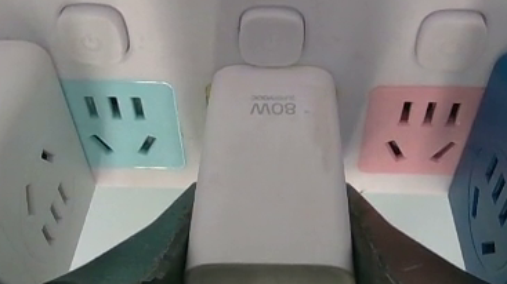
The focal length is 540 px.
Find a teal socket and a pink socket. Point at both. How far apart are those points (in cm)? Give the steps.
Teal socket: pixel (122, 124), depth ≈ 14.7 cm
Pink socket: pixel (431, 127), depth ≈ 14.3 cm
Gap across the image ≈ 8.3 cm
Depth gap = 14.7 - 14.3 = 0.4 cm
Total distance = √(gap across the image² + depth gap²) = √(8.3² + 0.4²) = 8.3 cm
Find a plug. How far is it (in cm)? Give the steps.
Pixel: (270, 203)
Opposite edges: (191, 224), (350, 224)
Apparent span = 350 - 191 = 159 px
True span ≈ 3.2 cm
Depth = focal length × true span / apparent span = 540 × 3.2 / 159 = 10.9 cm
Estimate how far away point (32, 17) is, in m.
0.124
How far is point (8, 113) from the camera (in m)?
0.112
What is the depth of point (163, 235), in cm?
10.7
